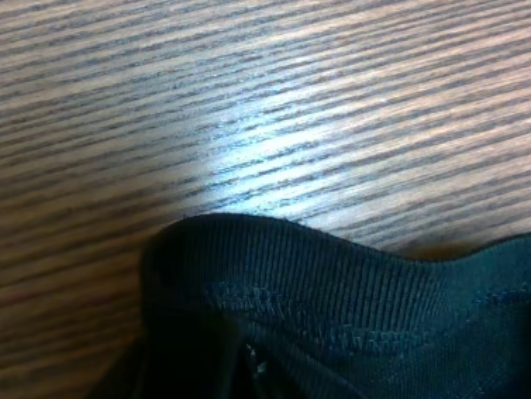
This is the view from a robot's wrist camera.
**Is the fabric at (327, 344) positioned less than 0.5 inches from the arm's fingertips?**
no

